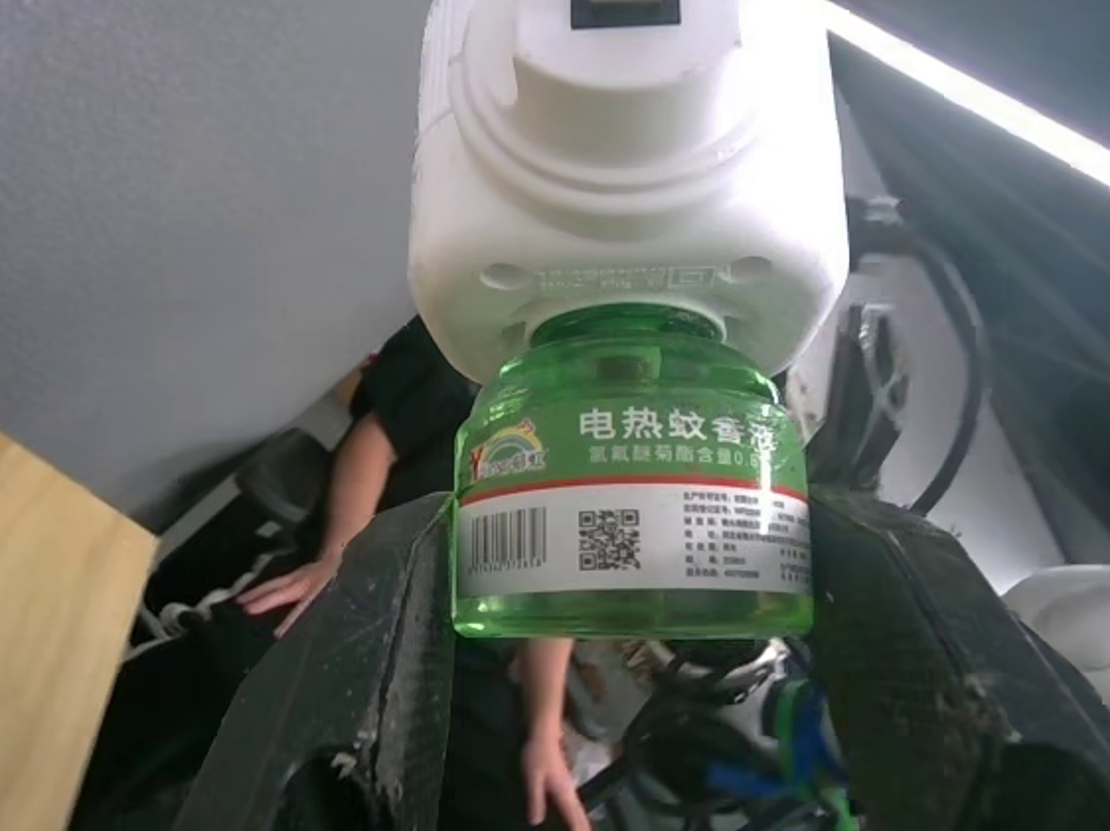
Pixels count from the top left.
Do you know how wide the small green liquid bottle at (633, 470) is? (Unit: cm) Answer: Looks like 4.0 cm.
